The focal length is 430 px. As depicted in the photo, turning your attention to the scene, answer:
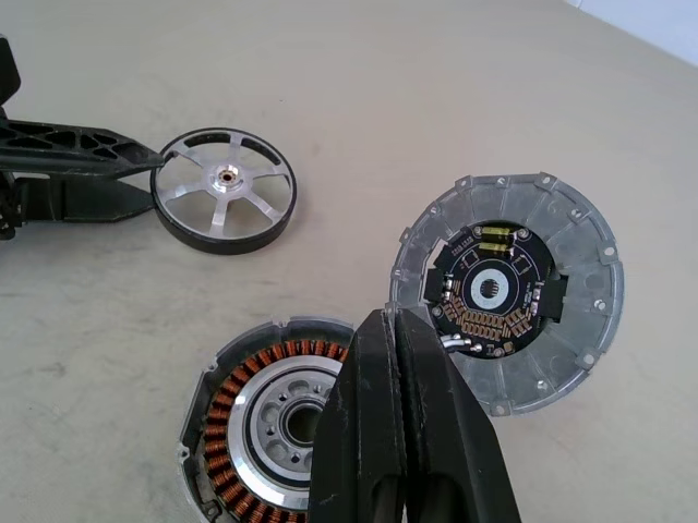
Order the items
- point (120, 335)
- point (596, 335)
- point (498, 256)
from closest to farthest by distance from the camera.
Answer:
point (596, 335) → point (498, 256) → point (120, 335)

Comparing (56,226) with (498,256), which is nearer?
(498,256)

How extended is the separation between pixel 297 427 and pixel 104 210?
0.17m

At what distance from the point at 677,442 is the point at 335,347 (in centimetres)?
16.5

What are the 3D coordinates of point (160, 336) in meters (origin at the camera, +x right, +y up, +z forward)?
(-0.091, -0.039, 0.214)

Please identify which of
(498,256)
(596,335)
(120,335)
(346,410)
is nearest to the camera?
(346,410)

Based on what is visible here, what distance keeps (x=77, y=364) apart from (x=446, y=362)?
0.623 ft

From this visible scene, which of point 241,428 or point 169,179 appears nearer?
point 241,428

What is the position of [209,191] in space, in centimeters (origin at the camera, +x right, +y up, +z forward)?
(-7.7, 3.9, 24.7)

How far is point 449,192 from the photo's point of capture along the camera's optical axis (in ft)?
0.59

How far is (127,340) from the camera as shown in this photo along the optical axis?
21.0cm

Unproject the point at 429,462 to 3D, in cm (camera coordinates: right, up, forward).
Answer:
(1.2, -2.9, 6.0)

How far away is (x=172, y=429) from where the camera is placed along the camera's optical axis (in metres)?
0.18

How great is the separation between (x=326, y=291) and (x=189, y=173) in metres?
0.11

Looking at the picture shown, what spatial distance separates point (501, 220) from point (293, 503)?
4.96 inches

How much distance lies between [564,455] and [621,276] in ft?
0.33

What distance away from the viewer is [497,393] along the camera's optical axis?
0.478 feet

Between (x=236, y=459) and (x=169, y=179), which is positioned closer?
(x=236, y=459)

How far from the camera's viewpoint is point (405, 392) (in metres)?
0.08

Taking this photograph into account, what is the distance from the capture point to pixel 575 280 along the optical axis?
0.14m

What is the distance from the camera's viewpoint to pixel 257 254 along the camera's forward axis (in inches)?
10.13

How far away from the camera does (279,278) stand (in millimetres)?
246

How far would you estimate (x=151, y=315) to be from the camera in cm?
22.1
